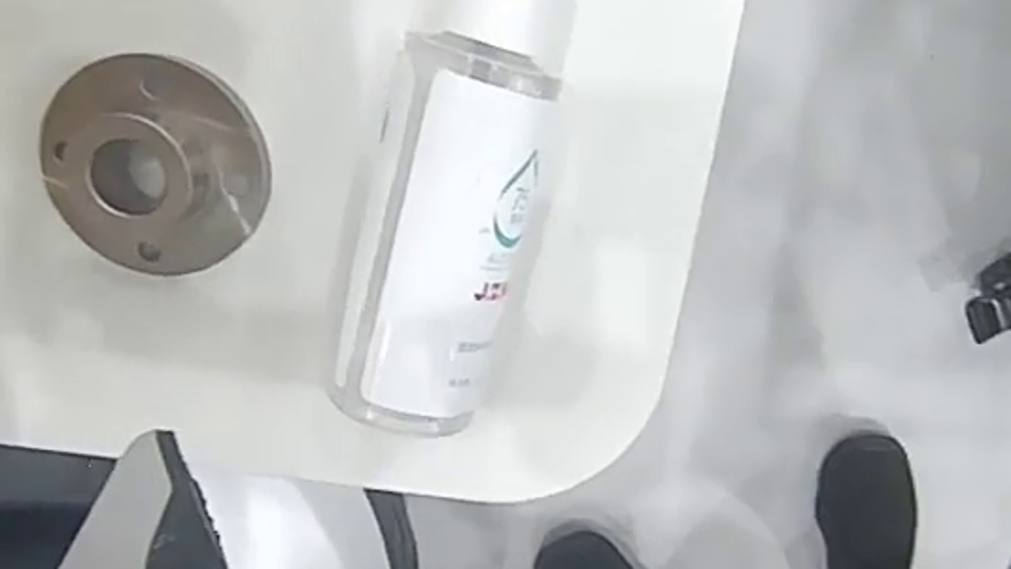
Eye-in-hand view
In image coordinates, is the white spray bottle located right or left of the round metal flange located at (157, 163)? right
Is the round metal flange narrow enough to grasp if the fingers open to 9 centimeters? Yes
